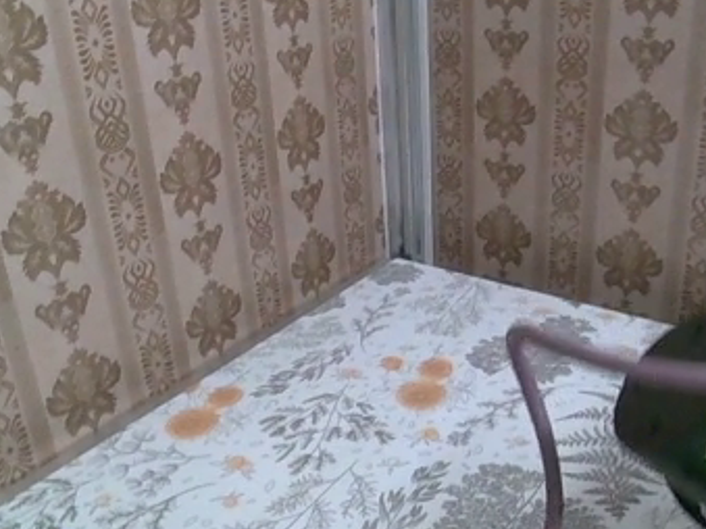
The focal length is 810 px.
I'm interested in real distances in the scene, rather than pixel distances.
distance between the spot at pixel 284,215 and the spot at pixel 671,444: 58.5 cm.
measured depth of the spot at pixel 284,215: 79.6 cm.
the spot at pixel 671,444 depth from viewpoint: 24.4 cm.
